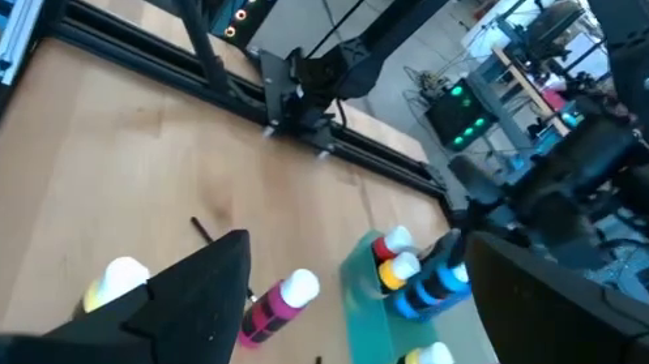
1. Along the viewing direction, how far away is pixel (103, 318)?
2.4in
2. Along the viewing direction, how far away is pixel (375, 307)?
18.3in
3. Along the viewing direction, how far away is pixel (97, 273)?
14.0in
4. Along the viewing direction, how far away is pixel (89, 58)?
20.1in
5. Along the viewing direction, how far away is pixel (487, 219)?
16.1in
